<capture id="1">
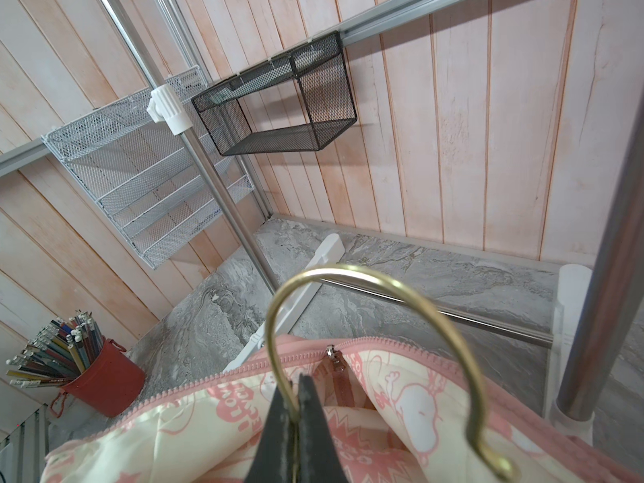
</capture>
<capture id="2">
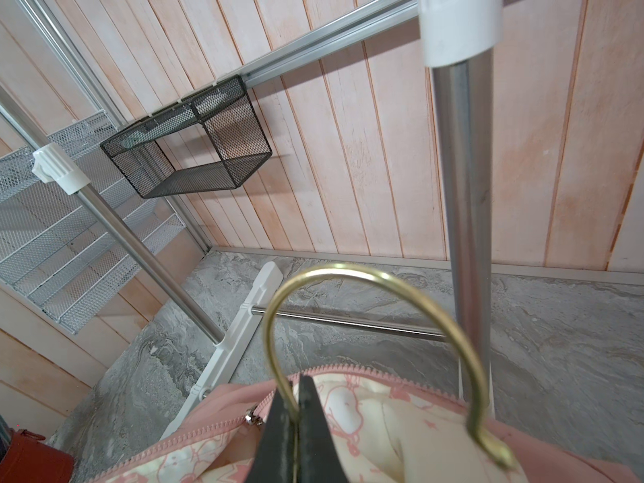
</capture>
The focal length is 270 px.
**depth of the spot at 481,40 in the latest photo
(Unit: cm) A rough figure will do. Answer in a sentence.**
The depth is 11 centimetres.

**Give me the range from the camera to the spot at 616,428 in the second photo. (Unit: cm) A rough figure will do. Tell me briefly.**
Close to 29 centimetres.

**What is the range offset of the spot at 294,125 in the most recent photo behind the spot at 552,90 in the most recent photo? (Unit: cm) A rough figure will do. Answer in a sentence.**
My estimate is 15 centimetres.

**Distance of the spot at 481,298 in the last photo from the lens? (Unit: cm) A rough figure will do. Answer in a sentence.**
The camera is 20 centimetres from the spot at 481,298 in the last photo.

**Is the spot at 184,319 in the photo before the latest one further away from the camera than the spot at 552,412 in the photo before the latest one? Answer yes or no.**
yes

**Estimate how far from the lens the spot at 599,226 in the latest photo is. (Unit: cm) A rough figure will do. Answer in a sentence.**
I'd say 38 centimetres.

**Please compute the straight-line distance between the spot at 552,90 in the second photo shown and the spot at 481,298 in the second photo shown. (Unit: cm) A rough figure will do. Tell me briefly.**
About 28 centimetres, straight-line.

